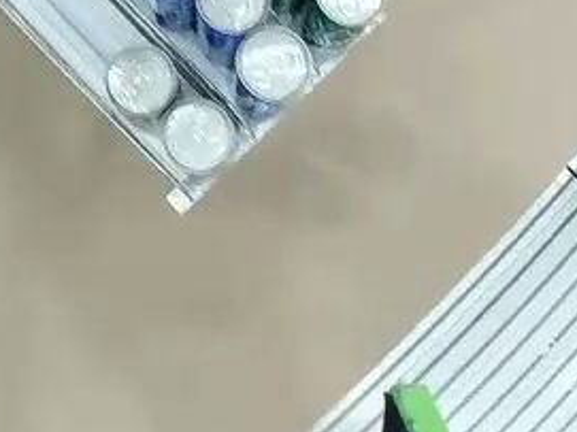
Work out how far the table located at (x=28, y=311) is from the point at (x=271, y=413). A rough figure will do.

23 centimetres

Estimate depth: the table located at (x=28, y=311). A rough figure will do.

64 centimetres

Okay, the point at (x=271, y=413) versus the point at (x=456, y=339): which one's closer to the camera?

the point at (x=271, y=413)

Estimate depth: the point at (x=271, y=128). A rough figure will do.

66 centimetres

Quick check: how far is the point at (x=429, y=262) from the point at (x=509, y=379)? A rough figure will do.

24 centimetres

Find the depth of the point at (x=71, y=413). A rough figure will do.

65 centimetres

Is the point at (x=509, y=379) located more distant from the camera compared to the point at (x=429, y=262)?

yes

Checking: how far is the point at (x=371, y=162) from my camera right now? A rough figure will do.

67 centimetres

